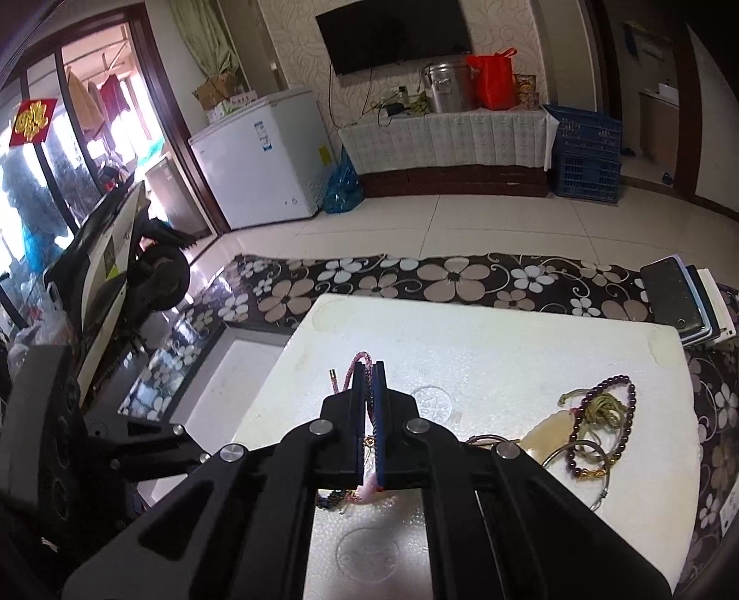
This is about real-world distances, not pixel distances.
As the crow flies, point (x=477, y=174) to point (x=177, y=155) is two hundred nine centimetres.
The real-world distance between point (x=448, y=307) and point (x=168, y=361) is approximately forty-eight centimetres.
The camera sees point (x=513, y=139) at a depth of one hundred eleven centimetres.
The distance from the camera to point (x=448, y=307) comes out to twenty-two centimetres.
